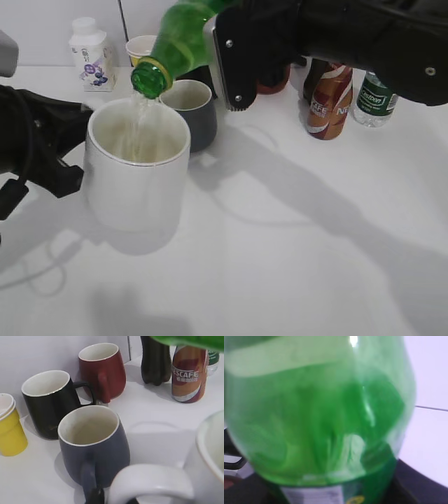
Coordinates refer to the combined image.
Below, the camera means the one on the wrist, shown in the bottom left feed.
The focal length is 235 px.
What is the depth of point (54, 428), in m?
0.394
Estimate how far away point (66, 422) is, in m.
0.305
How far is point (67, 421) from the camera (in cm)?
30.7
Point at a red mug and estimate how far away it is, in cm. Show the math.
Pixel: (103, 369)
Edges: (81, 378), (124, 368)
Apparent span = √((124 - 81)² + (378 - 368)²) = 44 px
Actual span ≈ 8.6 cm
Depth = focal length × actual span / apparent span = 235 × 8.6 / 44 = 45.9 cm
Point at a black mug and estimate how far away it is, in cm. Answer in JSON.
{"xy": [48, 401], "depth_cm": 36.3}
